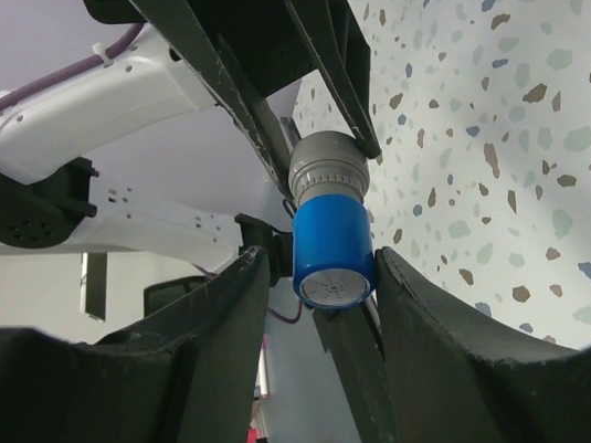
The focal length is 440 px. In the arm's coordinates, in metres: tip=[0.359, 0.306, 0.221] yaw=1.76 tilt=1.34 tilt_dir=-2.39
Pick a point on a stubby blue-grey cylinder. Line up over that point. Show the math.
Stubby blue-grey cylinder: pixel (329, 178)
Going straight down, the gripper lands at: (320, 251)
Gap right in the image ≈ -0.004 m
Gap up in the image ≈ 0.026 m
Image right, in the arm's axes = (cos(yaw), sin(yaw)) = (cos(1.76), sin(1.76)) = (-0.188, 0.982)
Image up, in the arm's axes = (-sin(yaw), cos(yaw)) = (-0.982, -0.188)
Move = gap right × image right + gap up × image up = -0.004 × (-0.188, 0.982) + 0.026 × (-0.982, -0.188) = (-0.025, -0.009) m
Target = tip + move = (0.359, 0.306) + (-0.025, -0.009) = (0.334, 0.297) m
Distance to move = √((-0.025)² + (-0.009)²) = 0.027 m
Lined up before moving (within 0.02 m)? 0.027 ≥ 0.02, so no
